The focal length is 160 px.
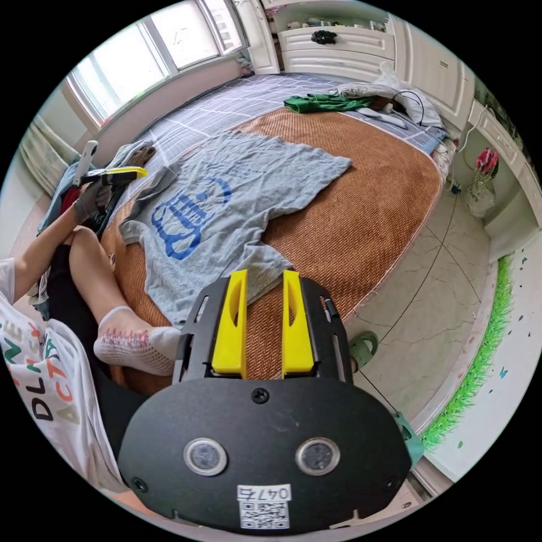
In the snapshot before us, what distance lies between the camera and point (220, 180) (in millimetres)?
390

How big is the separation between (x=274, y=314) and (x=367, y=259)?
0.196 metres

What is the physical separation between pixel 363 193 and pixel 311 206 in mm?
140

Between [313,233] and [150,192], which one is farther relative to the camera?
[150,192]

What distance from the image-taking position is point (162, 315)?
28.3 centimetres

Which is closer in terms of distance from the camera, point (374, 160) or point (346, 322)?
point (346, 322)

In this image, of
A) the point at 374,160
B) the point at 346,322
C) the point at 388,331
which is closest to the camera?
the point at 346,322

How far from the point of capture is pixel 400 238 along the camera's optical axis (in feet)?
0.883

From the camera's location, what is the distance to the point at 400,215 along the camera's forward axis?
0.921ft

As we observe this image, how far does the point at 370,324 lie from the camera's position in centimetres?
78.2

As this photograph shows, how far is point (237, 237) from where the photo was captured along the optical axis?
0.306 metres

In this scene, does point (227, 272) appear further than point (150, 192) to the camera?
No

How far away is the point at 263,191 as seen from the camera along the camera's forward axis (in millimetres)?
343

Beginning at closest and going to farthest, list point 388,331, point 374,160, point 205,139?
point 374,160
point 205,139
point 388,331

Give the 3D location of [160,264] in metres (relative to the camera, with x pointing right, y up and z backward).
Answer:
(-0.265, 0.022, -0.317)

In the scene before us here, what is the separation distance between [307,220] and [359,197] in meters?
0.144

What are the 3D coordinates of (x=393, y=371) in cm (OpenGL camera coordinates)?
(72.8, -58.6, -66.2)

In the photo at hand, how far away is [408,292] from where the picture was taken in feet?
2.576

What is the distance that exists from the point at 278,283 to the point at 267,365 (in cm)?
13.7

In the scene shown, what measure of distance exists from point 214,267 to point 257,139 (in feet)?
1.634

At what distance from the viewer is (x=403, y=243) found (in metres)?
0.267

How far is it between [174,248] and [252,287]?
0.746 ft

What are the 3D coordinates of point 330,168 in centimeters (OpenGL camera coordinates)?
(15.2, 27.4, -34.2)
